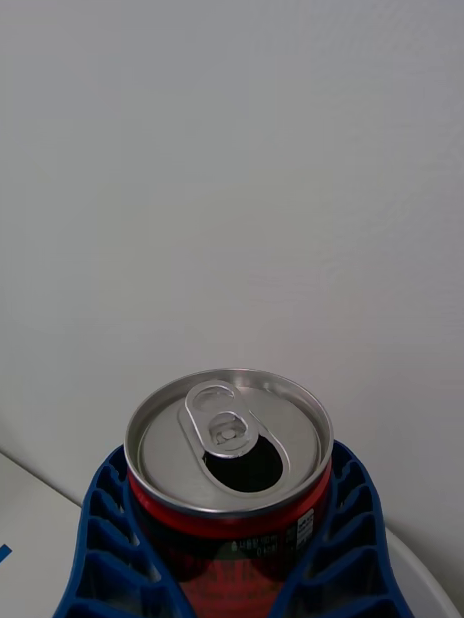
Compute the depth of point (331, 191) in camera coordinates.
A. 11.8 inches
B. 6.2 inches
C. 3.3 inches
-> B
What distance is there between point (331, 191) and point (449, 526)?
A. 1.6 inches
B. 7.1 inches
C. 15.3 inches
D. 3.3 inches
-> B
What's farther from the viewpoint: point (22, 148) or point (40, 564)?
A. point (22, 148)
B. point (40, 564)
-> B
depth of point (416, 52)
A. 2.4 inches
B. 4.9 inches
-> B
Say the depth of point (139, 287).
A. 4.7 inches
B. 9.8 inches
C. 20.4 inches
-> B
I want to know how far point (134, 30) is from point (22, 148).
A. 8.0 inches
B. 4.8 inches
-> B
Is point (134, 30) set back farther from the camera than point (449, 526)?
A. Yes
B. No
-> B
